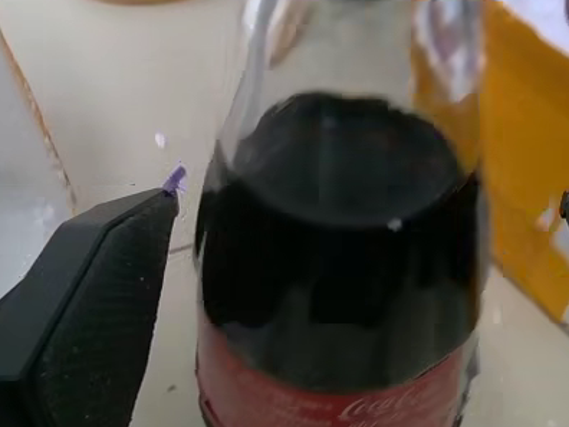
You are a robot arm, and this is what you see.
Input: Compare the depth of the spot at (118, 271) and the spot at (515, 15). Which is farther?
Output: The spot at (515, 15).
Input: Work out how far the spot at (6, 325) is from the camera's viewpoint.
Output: 64 millimeters.
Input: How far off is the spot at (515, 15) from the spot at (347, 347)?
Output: 122 millimeters.
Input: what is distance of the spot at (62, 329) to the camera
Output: 64 millimeters.
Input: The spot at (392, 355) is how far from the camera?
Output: 87 millimeters.
